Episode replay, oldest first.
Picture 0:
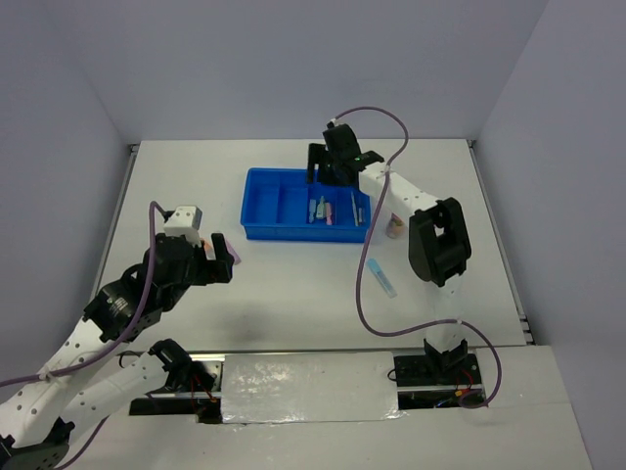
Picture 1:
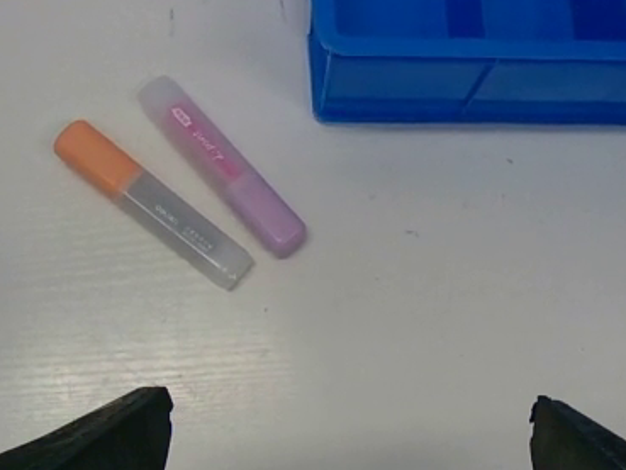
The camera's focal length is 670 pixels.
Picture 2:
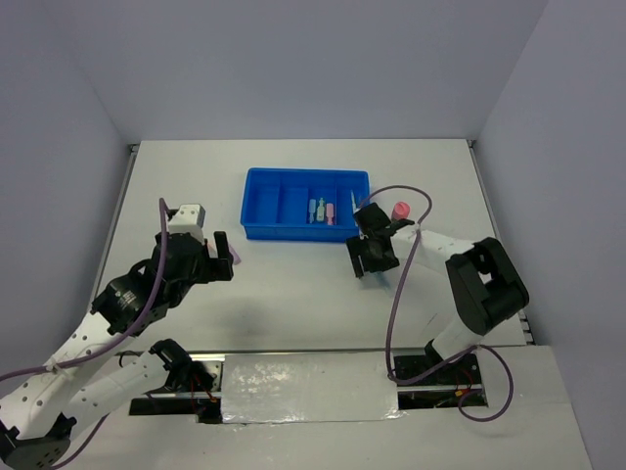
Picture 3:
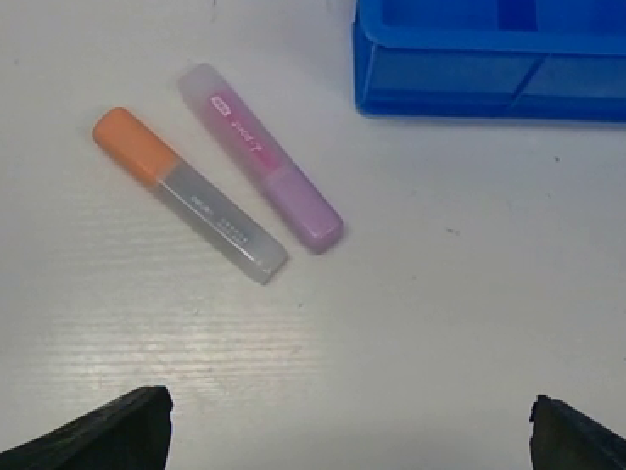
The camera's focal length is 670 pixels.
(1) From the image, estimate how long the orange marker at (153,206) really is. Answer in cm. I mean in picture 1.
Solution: 11.8 centimetres
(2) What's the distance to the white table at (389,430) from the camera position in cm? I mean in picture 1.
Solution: 36.7 centimetres
